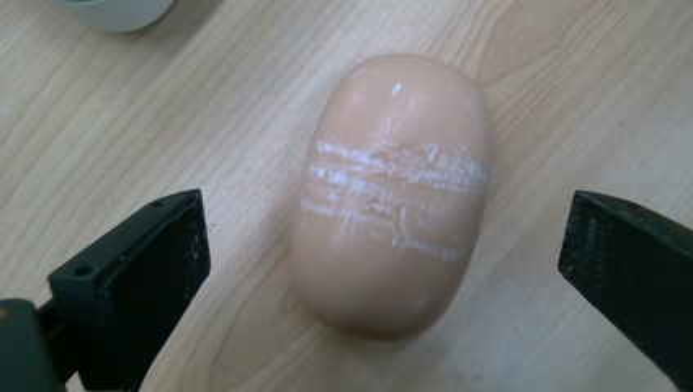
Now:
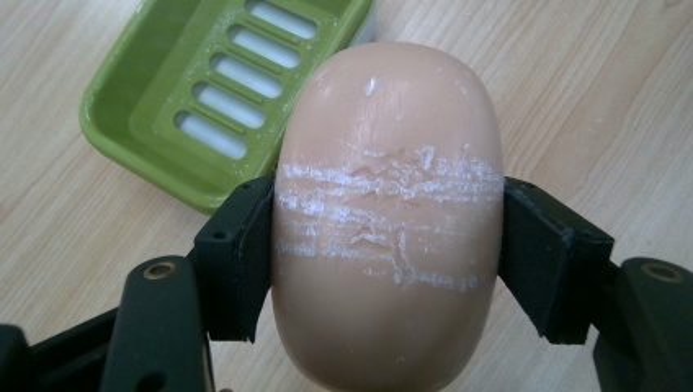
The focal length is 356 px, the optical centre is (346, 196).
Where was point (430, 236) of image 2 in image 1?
moved
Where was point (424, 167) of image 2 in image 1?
moved
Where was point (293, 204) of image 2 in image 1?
moved
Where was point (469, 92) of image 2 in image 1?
moved
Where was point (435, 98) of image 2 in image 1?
moved
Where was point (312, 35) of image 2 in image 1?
out of view
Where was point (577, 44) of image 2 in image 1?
out of view
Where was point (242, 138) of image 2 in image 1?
out of view
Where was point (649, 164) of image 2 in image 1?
[642, 27]
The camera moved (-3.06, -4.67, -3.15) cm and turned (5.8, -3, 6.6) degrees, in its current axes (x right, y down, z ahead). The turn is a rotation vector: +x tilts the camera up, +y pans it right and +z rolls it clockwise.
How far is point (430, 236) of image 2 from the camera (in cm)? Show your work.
Same point in image 1: it moved, so can't triangulate
Depth by eye: about 7.6 cm
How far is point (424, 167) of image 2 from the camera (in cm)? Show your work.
Same point in image 1: it moved, so can't triangulate
Depth by eye: about 7.7 cm
